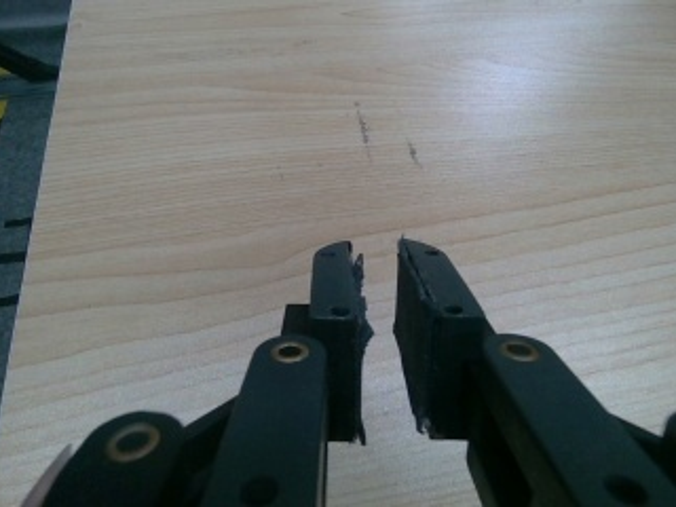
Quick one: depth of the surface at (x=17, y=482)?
About 5.4 in.
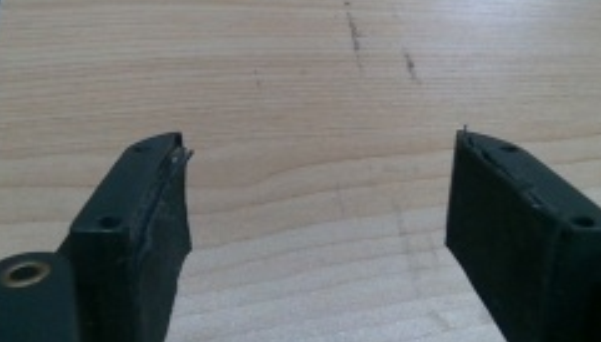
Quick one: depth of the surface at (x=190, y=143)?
About 7.6 in.
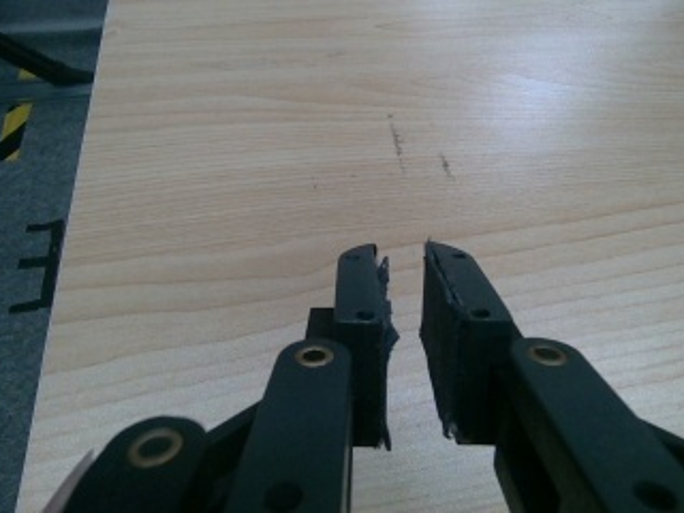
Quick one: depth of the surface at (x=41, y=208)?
About 40.9 in.
